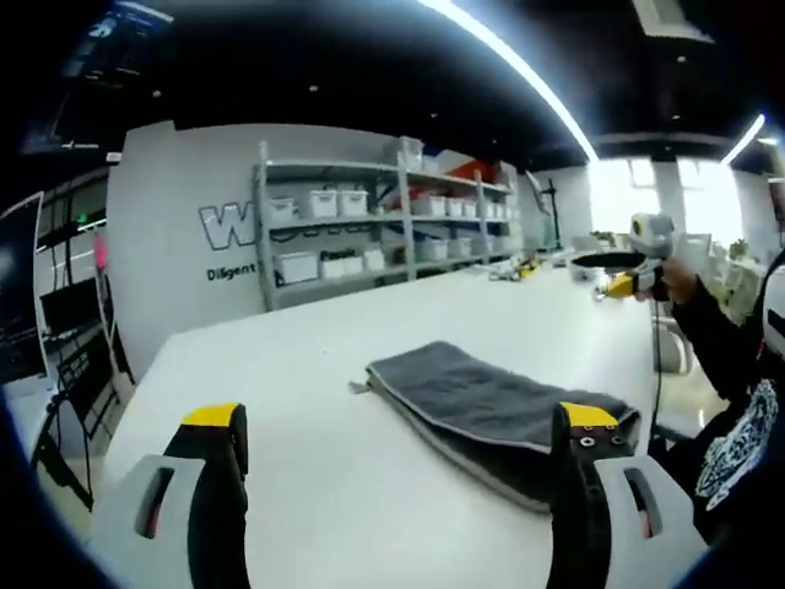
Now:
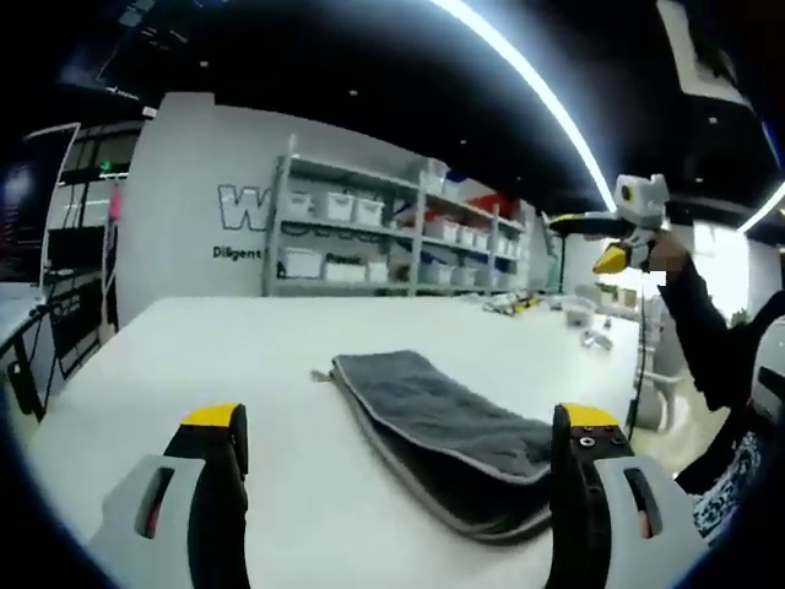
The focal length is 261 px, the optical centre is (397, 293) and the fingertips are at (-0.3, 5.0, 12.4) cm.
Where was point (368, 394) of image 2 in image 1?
[414, 397]
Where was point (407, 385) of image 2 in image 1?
[451, 379]
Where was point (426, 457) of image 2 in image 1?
[496, 451]
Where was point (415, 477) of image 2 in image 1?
[485, 470]
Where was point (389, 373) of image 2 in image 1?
[428, 370]
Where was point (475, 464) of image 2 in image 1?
[543, 450]
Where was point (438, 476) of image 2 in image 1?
[511, 466]
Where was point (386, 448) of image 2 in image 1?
[452, 449]
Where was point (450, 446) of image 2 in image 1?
[518, 437]
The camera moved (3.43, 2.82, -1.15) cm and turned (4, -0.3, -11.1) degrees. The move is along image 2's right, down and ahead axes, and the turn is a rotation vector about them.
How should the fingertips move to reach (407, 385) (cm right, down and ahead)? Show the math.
In image 1: (451, 379)
Lens distortion: small
Without the rotation = (451, 379) rotated by (-4, 0.3, 11.1) degrees = (434, 409)
Parallax in x = 434 - 407 = 27 px
Pixels from centre = 434 - 397 = 37 px
Depth = (focal length × move right - pixels from centre × move ahead) / parallax = (261 × 3.43 - 37 × (-1.15)) / 27 = (895.23 - (-42.55)) / 27 = 937.78 / 27 = 34.7 cm
Right of the camera ≈ 1.5 cm
Down from the camera ≈ 12.8 cm
Offset = (right, down, depth) - fingertips = (1.5, 12.8, 34.7) - (-0.3, 5.0, 12.4) = (1.8, 7.8, 22.3) cm
Would closing now pinch that exact spot? no
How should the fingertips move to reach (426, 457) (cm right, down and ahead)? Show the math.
In image 1: (496, 451)
Lens distortion: too large to triangulate
Depth by eye ≈ 21.2 cm
Right of the camera ≈ 2.8 cm
Down from the camera ≈ 15.5 cm
Offset = (right, down, depth) - fingertips = (2.8, 15.5, 21.2) - (-0.3, 5.0, 12.4) = (3.1, 10.5, 8.8) cm
Would closing now pinch that exact spot? no
